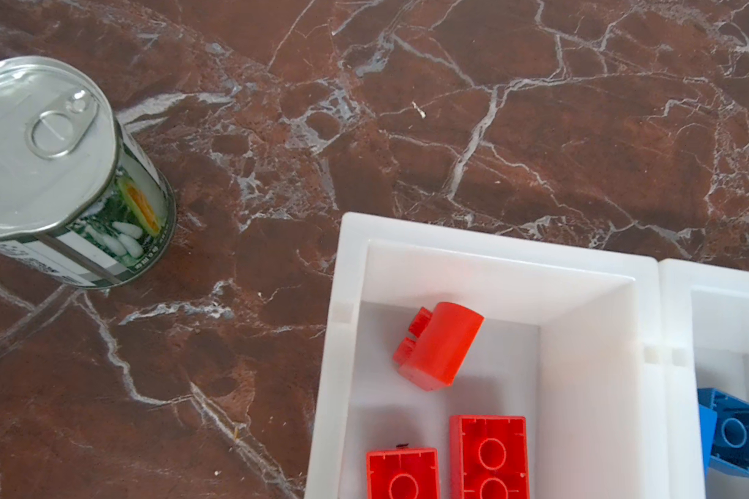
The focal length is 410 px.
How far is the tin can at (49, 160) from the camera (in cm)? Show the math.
Actual span: about 7.5 cm
Opposite edges: (9, 255), (86, 75)
Span in the image = sqrt((86 - 9)^2 + (255 - 75)^2) = 196 px
Distance from the camera = focal length * actual span / span in the image = 410 * 7.5 / 196 = 15.7 cm
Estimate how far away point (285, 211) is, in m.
0.231
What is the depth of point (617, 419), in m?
0.153
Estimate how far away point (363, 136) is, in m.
0.246
